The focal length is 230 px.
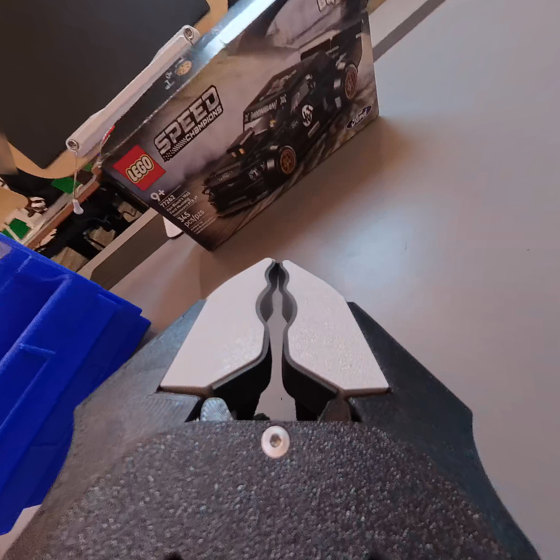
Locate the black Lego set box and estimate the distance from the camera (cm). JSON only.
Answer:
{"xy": [257, 145], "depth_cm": 24.0}

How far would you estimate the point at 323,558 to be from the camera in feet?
0.12

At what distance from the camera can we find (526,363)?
113mm

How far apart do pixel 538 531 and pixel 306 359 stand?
115 mm

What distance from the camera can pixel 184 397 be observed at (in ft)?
0.20

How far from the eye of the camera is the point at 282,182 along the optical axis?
0.28m

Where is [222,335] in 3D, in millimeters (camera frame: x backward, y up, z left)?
(-79, -19, 19)

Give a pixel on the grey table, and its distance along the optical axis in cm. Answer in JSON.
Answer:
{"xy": [454, 212], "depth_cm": 17.1}

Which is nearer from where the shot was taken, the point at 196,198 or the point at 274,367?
the point at 274,367

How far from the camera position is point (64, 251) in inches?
139.35

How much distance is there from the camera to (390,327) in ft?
0.50

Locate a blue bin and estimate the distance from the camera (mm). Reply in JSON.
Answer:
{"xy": [45, 348], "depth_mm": 190}

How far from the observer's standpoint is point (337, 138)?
27.4 cm

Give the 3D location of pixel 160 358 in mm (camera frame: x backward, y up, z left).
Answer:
(-71, -24, 36)

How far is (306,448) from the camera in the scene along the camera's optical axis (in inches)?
1.90

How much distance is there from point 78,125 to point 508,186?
0.44 metres

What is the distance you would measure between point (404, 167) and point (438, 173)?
31 mm

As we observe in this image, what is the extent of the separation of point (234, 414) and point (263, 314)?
10.6 centimetres

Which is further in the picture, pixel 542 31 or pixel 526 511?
pixel 542 31

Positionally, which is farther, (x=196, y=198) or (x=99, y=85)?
(x=99, y=85)
